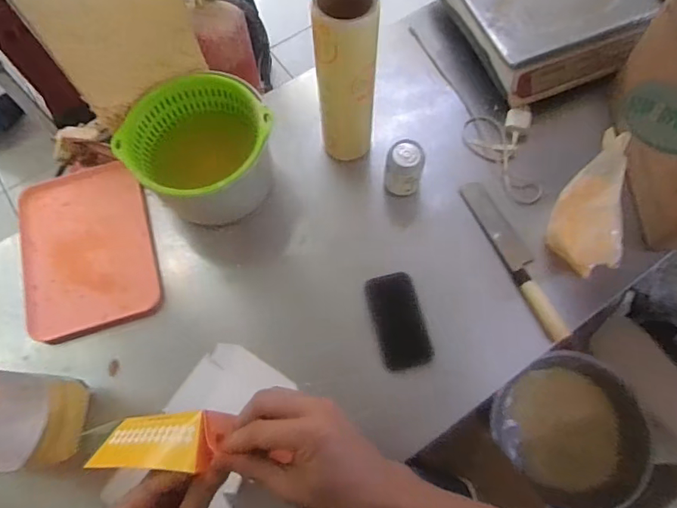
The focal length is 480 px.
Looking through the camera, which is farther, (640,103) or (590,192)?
(640,103)

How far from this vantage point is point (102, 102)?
76.9 centimetres

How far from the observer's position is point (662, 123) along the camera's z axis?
0.794 metres

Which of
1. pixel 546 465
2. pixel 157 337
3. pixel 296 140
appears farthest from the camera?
pixel 546 465

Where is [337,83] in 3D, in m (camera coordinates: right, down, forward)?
(-0.001, -0.255, 0.712)

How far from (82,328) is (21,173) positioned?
1.536 m

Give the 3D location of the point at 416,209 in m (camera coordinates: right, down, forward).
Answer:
(0.143, -0.081, 0.877)

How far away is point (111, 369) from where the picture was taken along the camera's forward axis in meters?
0.777

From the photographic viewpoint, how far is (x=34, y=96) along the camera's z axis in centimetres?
177.3

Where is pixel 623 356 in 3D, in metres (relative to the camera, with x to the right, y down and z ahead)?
(0.918, 0.331, 1.538)

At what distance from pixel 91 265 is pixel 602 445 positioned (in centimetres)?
133.3

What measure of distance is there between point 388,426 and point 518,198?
1.546ft

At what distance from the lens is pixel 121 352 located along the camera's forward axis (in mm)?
789

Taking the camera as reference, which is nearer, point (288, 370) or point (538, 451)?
point (288, 370)

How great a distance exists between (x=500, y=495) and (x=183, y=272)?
877 millimetres

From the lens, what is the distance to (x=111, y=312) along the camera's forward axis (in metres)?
0.812

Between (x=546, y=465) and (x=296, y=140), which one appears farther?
(x=546, y=465)

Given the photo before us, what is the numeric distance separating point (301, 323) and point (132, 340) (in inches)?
11.27

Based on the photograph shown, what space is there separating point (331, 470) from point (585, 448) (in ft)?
4.123

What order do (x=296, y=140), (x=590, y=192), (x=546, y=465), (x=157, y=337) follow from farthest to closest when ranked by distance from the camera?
(x=546, y=465) → (x=296, y=140) → (x=157, y=337) → (x=590, y=192)

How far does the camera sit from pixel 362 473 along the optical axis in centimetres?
34.6

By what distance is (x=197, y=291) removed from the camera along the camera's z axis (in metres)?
0.847

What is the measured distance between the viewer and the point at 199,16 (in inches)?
34.97
